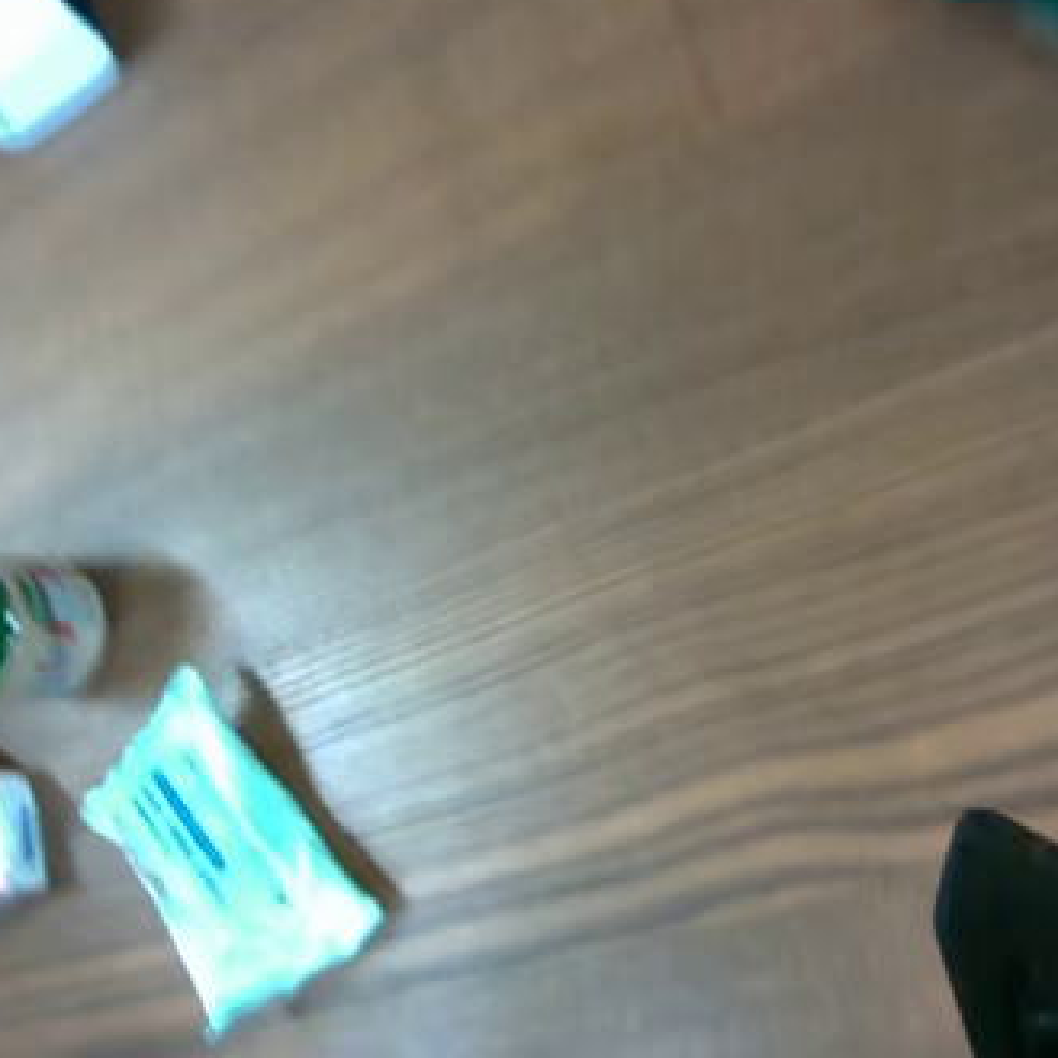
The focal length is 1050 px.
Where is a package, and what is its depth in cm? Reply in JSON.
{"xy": [271, 918], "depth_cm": 41.3}
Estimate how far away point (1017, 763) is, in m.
0.330
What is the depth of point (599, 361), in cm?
40.7
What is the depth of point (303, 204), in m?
0.478
